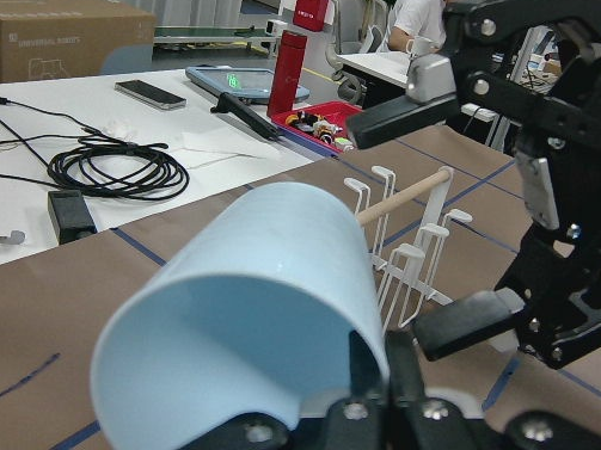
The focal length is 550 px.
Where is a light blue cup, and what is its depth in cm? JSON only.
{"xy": [240, 325], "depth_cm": 18.0}
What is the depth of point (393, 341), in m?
0.15
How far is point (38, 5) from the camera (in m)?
2.78
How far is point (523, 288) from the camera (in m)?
0.23
